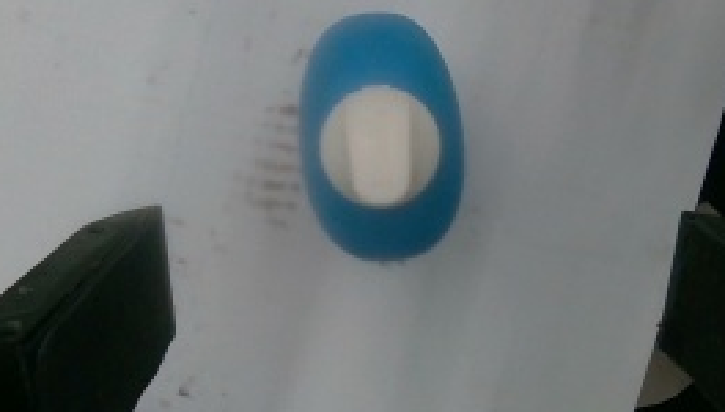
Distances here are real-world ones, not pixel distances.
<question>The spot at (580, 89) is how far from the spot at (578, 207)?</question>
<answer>6.8 cm.</answer>
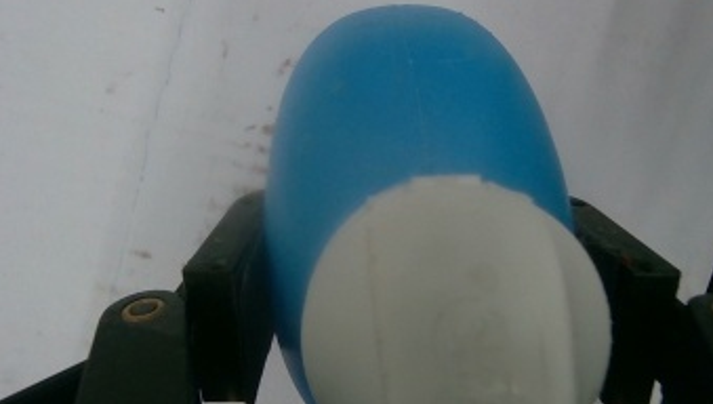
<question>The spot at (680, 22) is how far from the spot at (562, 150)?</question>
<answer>8.7 cm.</answer>
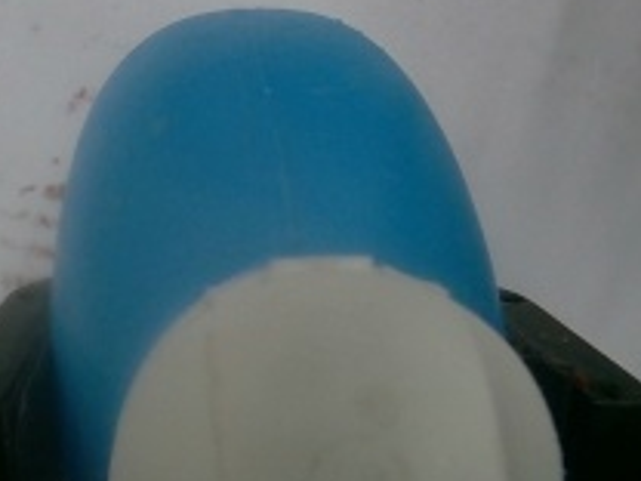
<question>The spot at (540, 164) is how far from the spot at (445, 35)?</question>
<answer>5.6 cm.</answer>
